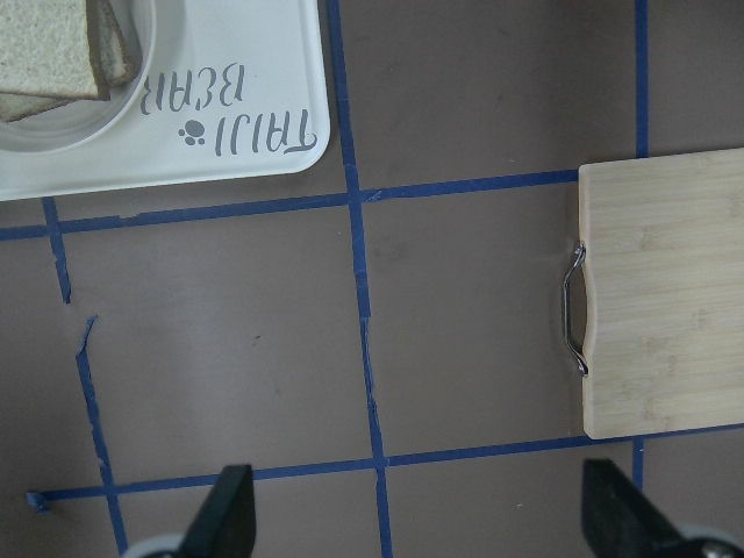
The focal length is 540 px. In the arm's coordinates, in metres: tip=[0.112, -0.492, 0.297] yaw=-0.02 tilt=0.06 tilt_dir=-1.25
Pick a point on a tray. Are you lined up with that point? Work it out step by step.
Tray: pixel (174, 163)
Where the gripper would land: (383, 296)
Offset right in the image ≈ -0.163 m
Offset up in the image ≈ 0.111 m
Image right, in the arm's axes = (cos(yaw), sin(yaw)) = (cos(-0.02), sin(-0.02)) = (1.000, -0.020)
Image up, in the arm's axes = (-sin(yaw), cos(yaw)) = (0.020, 1.000)
Move = offset right · image right + offset up · image up = -0.163 · (1.000, -0.020) + 0.111 · (0.020, 1.000) = (-0.161, 0.114) m
Target = tip + move = (0.112, -0.492) + (-0.161, 0.114) = (-0.049, -0.378) m
Length of the move = √((-0.161)² + 0.114²) = 0.197 m
Lined up (within 0.02 m)? 0.197 ≥ 0.02, so no
